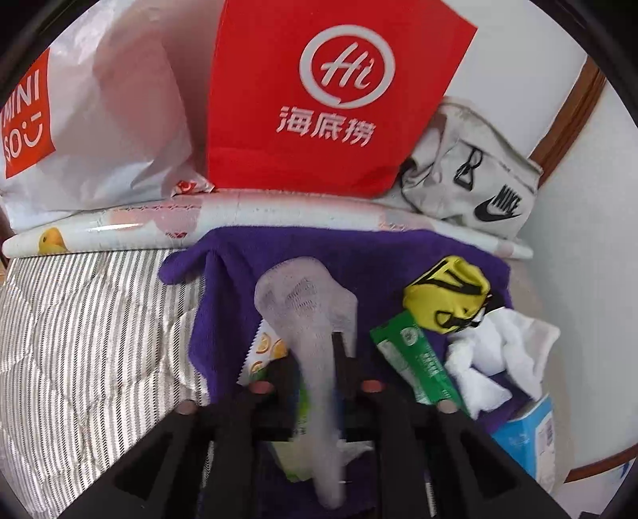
How far does the red paper bag near x=339, y=100 lie from the point of view of this shot? Round it. Spell it out. Answer: Eighteen centimetres
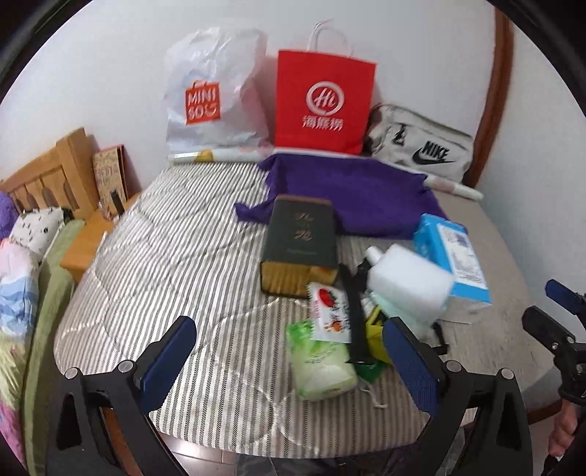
How far does pixel x=342, y=103 lie from the point of view of this shot? Round it. Spell it out. Answer: Forty-three centimetres
